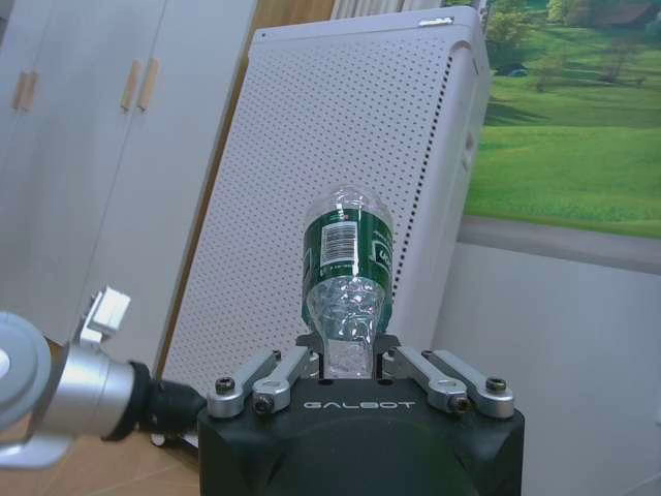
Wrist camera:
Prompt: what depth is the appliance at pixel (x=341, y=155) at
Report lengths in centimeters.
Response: Estimated at 82.3 centimeters.

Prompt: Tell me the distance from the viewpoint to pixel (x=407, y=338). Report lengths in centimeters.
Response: Depth: 74.5 centimeters.

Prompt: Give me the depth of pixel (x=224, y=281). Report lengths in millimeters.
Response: Roughly 912 millimeters.

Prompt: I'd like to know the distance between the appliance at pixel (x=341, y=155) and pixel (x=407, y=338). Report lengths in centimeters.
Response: Looks like 38.3 centimeters.

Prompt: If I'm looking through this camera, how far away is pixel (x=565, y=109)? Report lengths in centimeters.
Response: Close to 110.8 centimeters.

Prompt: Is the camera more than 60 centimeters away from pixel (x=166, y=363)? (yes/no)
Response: yes

